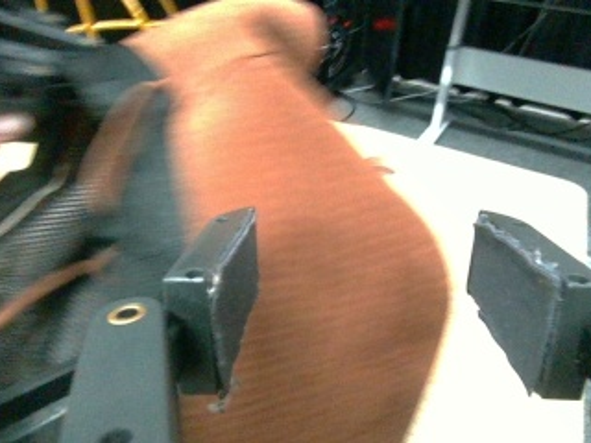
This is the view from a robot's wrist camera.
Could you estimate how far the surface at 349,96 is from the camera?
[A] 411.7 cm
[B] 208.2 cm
B
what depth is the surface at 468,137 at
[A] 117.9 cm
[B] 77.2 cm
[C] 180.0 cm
C
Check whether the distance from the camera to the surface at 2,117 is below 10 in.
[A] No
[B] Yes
B
